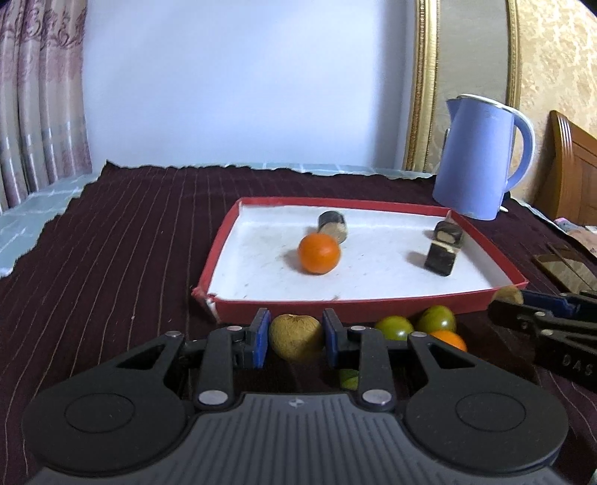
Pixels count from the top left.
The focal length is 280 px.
3D distance between the spot at pixel column 506, row 114 and the spot at pixel column 396, row 218: 12.8 inches
the spot at pixel column 75, row 125 z distance from camera: 31.4 inches
the spot at pixel column 349, row 183 distance from lens: 21.7 inches
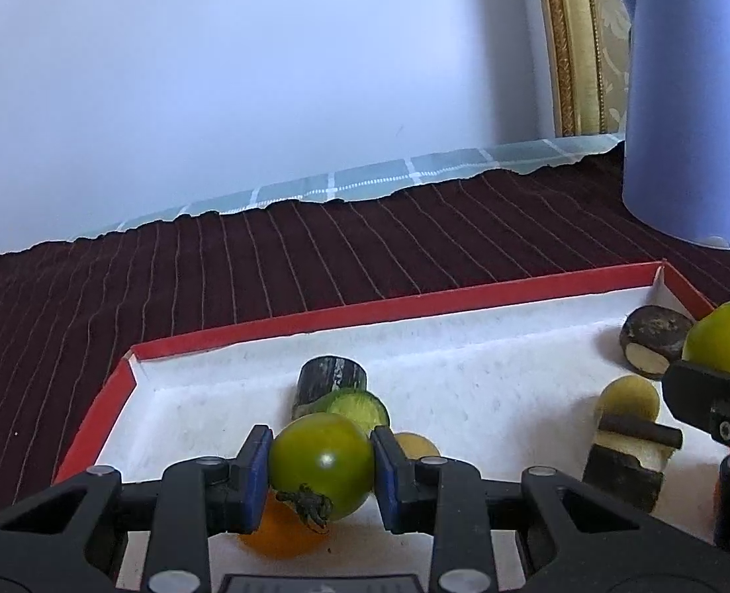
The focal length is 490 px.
3D distance between the spot at pixel column 678, row 512 and the spot at pixel column 267, row 154: 31.0 inches
the spot at pixel column 409, row 122 z distance from camera: 30.5 inches
the spot at pixel column 144, row 129 distance from lens: 30.9 inches
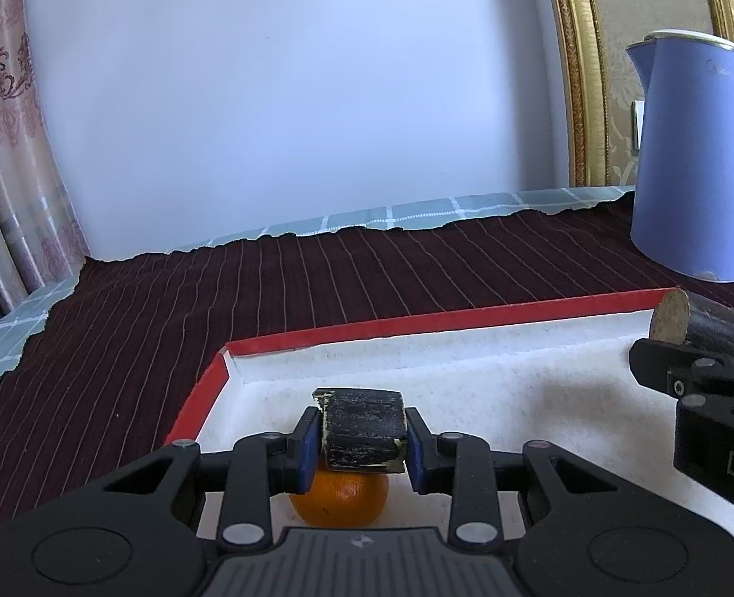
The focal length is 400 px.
3D distance between the spot at pixel column 178, row 499 and the spot at pixel column 619, row 45: 30.8 inches
the spot at pixel column 555, row 308 z distance from camera: 9.1 inches
the spot at pixel column 39, row 460 distance from lens: 8.4 inches
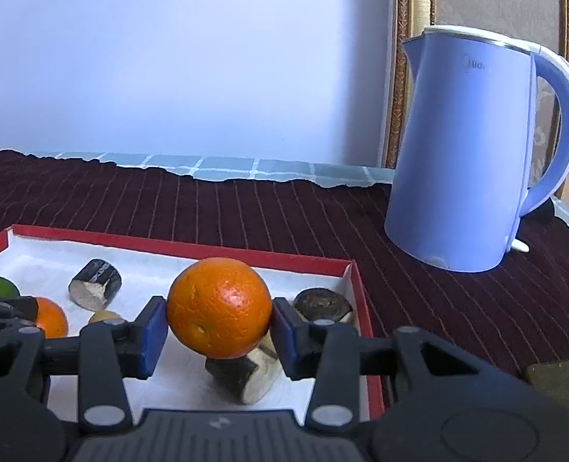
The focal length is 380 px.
3D distance between the spot at pixel column 451, row 180 and the spot at pixel column 82, row 317: 13.6 inches
the spot at pixel column 390, row 36 z distance from camera: 26.1 inches
the spot at pixel column 10, row 229 distance from lens: 11.8 inches
